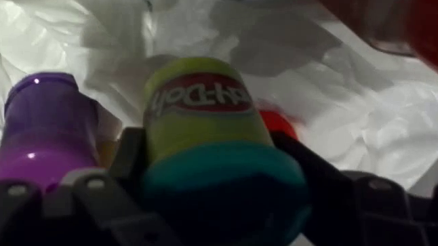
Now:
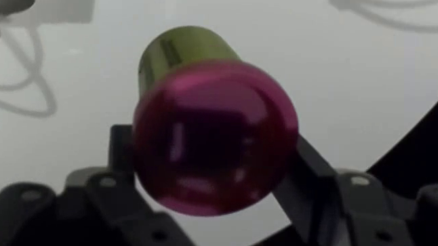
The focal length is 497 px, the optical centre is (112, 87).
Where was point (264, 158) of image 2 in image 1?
moved
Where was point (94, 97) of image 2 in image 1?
out of view
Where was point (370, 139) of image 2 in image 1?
out of view
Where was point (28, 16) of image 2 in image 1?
out of view
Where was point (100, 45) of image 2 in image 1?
out of view
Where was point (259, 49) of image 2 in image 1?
out of view
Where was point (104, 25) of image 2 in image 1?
out of view
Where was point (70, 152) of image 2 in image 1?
out of view
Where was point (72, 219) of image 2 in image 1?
on the gripper
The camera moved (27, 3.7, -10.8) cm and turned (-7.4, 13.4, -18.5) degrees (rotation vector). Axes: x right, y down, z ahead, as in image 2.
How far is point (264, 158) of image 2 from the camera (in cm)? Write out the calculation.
Match in image 1: it moved, so can't triangulate
Depth by eye ≈ 15.2 cm
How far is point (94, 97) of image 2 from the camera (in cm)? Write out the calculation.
Match in image 1: out of view, so can't triangulate
Depth by eye ≈ 45.1 cm
